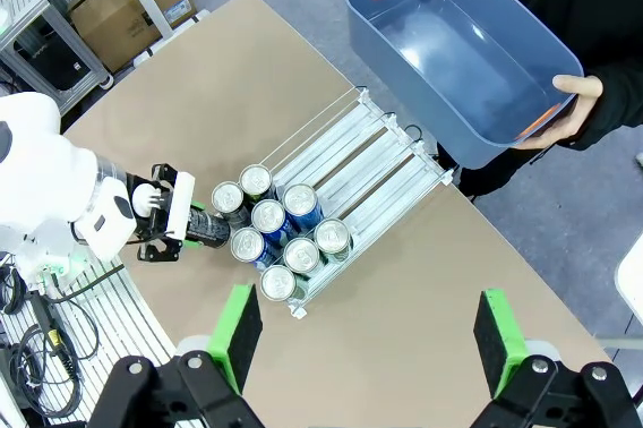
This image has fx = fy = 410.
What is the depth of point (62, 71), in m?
1.626
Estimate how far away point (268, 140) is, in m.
0.786
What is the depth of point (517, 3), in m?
0.476
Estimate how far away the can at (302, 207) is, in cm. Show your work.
True size ≈ 4.7 cm
Endpoints: (289, 214), (317, 200)
Size in pixels = √((317 − 289)² + (214 − 200)²) = 31 px
Distance from the camera = focal length × true size ÷ size in pixels = 410 × 4.7 ÷ 31 = 62.2 cm
